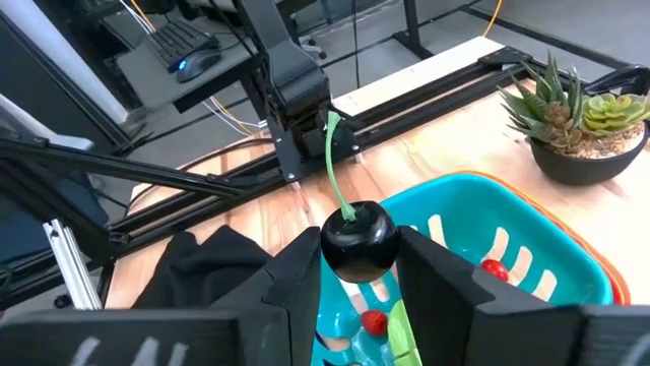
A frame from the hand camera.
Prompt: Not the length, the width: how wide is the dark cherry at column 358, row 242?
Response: around 2.4 cm

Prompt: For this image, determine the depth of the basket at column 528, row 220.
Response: around 27.3 cm

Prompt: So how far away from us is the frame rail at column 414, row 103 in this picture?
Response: around 56.6 cm

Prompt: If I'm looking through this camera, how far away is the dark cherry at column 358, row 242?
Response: around 9.4 cm

